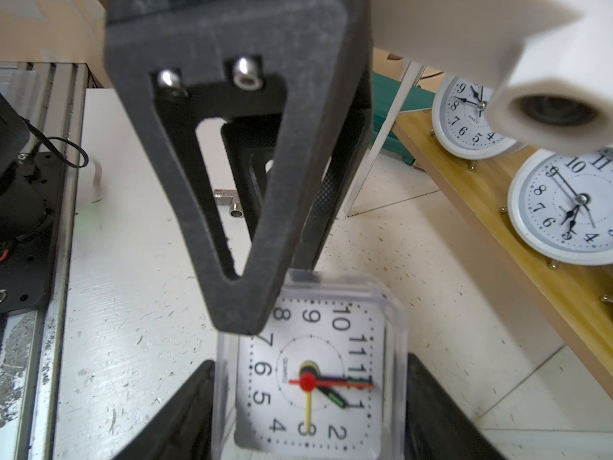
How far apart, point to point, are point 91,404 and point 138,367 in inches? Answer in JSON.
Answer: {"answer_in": 1.6}
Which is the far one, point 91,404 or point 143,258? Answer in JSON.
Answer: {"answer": "point 143,258"}
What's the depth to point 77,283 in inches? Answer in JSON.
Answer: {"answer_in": 10.8}
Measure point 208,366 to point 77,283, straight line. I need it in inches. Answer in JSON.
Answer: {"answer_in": 10.9}
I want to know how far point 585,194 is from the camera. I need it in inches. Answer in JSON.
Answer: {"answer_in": 6.8}
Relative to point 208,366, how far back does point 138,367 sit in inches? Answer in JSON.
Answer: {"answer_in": 6.2}
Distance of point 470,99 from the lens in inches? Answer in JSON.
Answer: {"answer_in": 8.9}
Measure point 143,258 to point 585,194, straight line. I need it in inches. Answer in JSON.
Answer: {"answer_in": 15.6}
